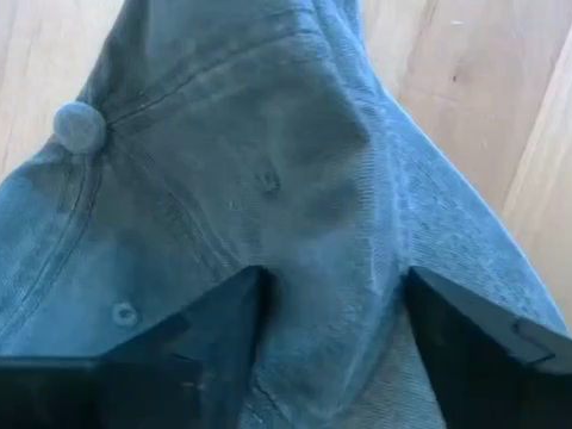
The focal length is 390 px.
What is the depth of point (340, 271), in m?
0.103
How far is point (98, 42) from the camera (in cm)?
14.9
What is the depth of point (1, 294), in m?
0.110
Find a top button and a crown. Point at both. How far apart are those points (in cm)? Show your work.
Top button: pixel (78, 125), depth ~ 11.2 cm
Crown: pixel (328, 238), depth ~ 10.5 cm
Offset across the image ~ 8.0 cm
Depth offset = 11.2 - 10.5 = 0.7 cm
Straight-line distance = sqrt(offset across the image**2 + depth offset**2) = sqrt(8.0**2 + 0.7**2) = 8.0 cm
